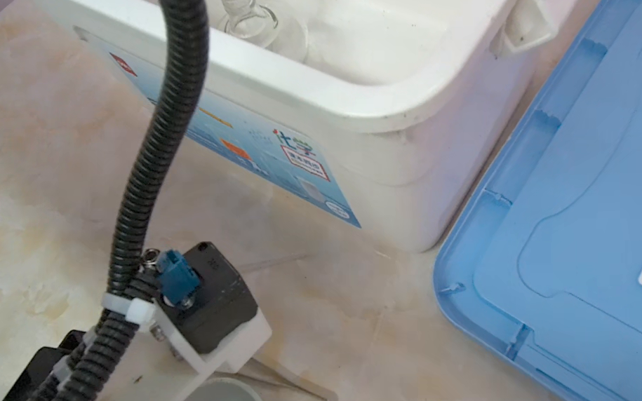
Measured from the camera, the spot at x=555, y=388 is 0.24 m away.
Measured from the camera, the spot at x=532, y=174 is 0.32 m away.
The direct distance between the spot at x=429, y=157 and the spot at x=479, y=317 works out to 0.11 m.
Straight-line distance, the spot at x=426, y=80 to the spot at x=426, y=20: 0.27 m.
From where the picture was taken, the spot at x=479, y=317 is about 0.28 m away.
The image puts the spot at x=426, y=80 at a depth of 0.16 m.
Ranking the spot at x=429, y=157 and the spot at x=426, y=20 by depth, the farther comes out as the spot at x=426, y=20.
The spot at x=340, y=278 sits 0.33 m from the camera.
